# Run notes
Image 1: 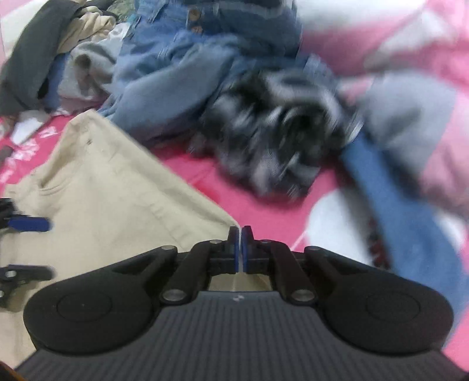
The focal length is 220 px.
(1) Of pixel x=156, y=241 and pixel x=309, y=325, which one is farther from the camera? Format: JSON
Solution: {"result": "pixel x=156, y=241"}
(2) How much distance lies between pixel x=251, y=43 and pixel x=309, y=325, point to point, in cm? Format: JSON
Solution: {"result_cm": 26.9}
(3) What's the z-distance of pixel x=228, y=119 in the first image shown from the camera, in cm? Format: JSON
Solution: {"result_cm": 20.7}
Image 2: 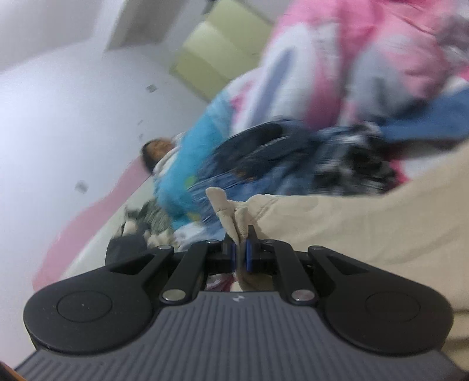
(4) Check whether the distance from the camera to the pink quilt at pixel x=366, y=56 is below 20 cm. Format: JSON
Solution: {"result": false}
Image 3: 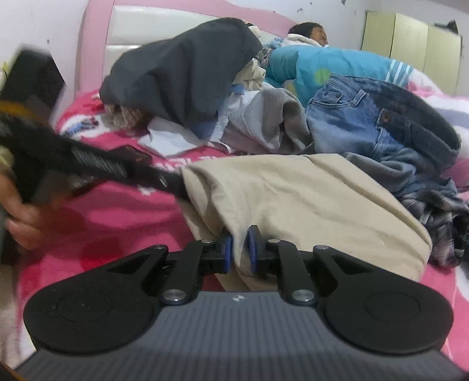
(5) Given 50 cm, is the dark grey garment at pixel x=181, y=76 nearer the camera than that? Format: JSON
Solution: {"result": true}
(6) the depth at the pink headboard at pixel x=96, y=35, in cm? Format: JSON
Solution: {"result_cm": 64.6}
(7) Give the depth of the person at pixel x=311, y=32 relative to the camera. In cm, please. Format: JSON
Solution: {"result_cm": 99.6}
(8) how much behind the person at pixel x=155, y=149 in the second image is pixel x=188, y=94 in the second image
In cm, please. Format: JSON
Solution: {"result_cm": 92.5}
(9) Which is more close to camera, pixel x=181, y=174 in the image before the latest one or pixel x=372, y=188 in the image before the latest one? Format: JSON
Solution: {"result": "pixel x=372, y=188 in the image before the latest one"}
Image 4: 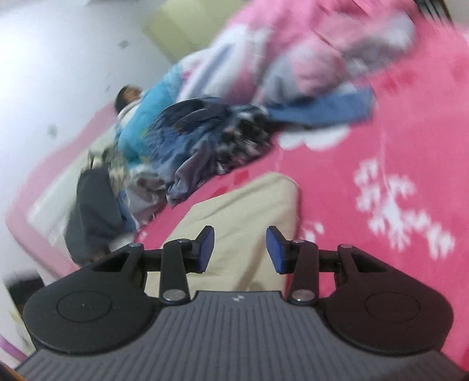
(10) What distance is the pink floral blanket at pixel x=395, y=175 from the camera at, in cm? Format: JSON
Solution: {"result_cm": 21.9}
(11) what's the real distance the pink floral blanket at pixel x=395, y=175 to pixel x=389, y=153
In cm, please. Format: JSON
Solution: {"result_cm": 4.7}
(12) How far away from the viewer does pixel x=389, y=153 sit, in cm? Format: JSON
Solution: {"result_cm": 24.9}
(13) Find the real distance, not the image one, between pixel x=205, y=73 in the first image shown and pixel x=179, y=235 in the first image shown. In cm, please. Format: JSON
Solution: {"result_cm": 16.9}
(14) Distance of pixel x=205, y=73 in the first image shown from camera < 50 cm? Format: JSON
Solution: {"result": true}
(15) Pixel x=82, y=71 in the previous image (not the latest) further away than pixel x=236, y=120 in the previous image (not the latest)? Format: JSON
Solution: {"result": true}
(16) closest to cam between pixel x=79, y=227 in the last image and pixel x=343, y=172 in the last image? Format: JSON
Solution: {"result": "pixel x=343, y=172 in the last image"}
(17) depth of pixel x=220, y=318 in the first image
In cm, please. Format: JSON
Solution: {"result_cm": 5.4}
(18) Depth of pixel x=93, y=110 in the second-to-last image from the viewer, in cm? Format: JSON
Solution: {"result_cm": 50.6}
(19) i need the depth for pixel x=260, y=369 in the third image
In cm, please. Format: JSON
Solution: {"result_cm": 3.3}
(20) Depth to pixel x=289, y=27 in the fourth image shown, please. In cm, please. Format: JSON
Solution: {"result_cm": 56.4}
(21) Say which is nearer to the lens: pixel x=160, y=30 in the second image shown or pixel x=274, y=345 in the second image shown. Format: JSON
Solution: {"result": "pixel x=274, y=345 in the second image shown"}
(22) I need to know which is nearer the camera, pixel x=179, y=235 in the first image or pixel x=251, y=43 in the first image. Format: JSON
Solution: {"result": "pixel x=179, y=235 in the first image"}
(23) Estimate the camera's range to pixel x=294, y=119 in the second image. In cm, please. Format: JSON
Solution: {"result_cm": 42.6}
